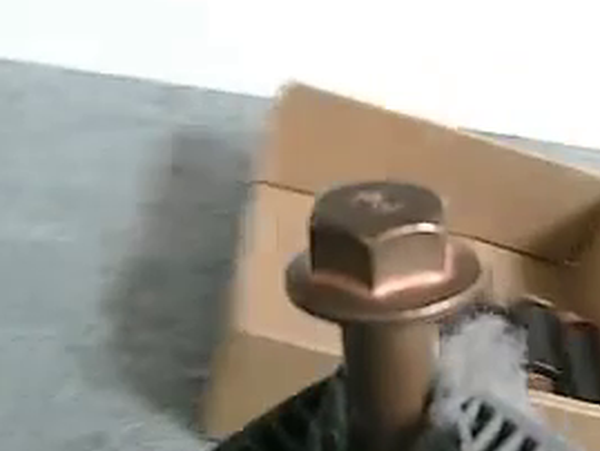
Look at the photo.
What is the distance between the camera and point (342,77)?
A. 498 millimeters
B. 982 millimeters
A
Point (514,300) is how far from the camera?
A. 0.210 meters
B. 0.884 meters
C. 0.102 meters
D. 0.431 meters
D
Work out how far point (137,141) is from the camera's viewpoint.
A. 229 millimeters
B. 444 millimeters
B
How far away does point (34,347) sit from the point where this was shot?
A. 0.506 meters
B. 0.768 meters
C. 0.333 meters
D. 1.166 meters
C
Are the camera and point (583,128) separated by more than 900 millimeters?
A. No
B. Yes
A
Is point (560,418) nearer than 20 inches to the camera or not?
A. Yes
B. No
A
